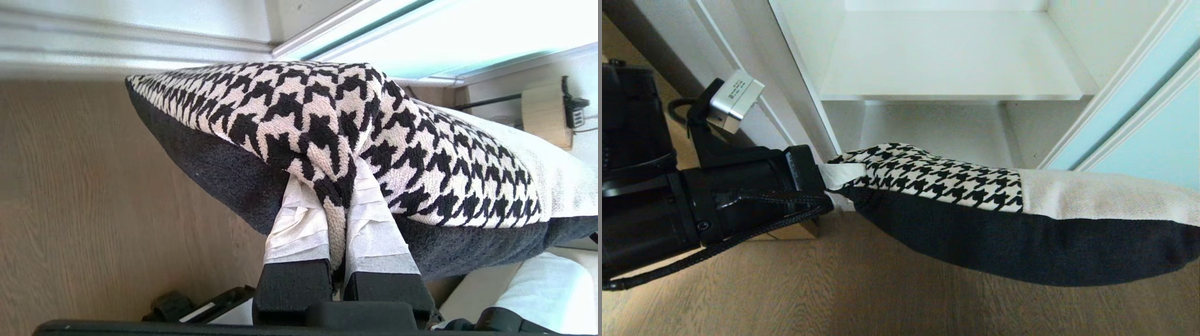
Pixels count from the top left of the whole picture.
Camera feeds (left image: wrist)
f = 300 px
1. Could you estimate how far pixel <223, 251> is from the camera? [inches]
About 33.5 in from the camera.
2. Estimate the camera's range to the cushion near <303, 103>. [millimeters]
Approximately 126 mm.
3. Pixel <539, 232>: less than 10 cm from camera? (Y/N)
N
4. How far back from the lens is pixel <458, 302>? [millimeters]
That's 1608 mm.
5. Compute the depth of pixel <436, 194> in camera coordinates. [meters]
That's 0.140 m.
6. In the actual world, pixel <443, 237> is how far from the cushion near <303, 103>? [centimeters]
Looks like 10.2 cm.
